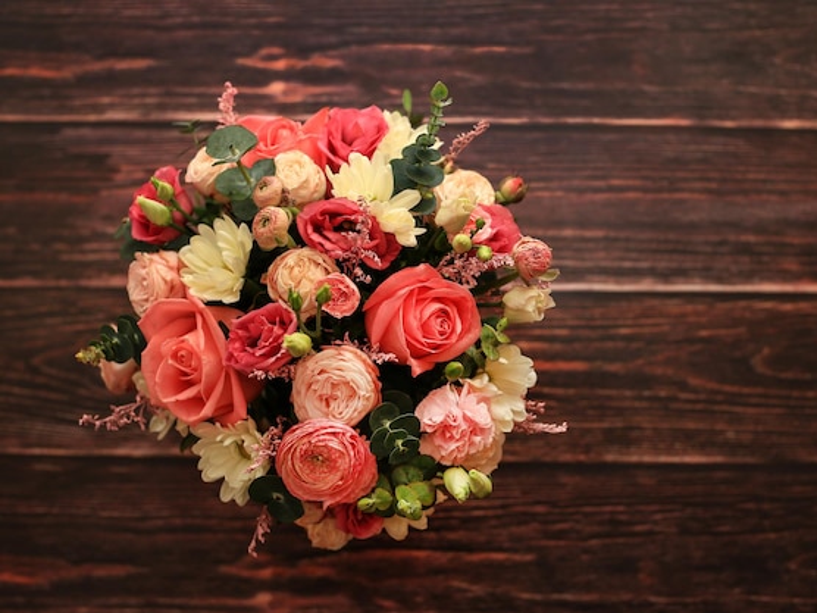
(1) Is the bouquet of flowers at <328, 316> less than 60 inches out from the lens?
Solution: yes
(2) At what distance from the camera does the white chrysanthemum at <378, 196> appear? Roughly is fine.
Solution: 30 inches
(3) Give the depth of the spot at <138, 83> relative to the camera. Roughly is fine.
Solution: 39 inches
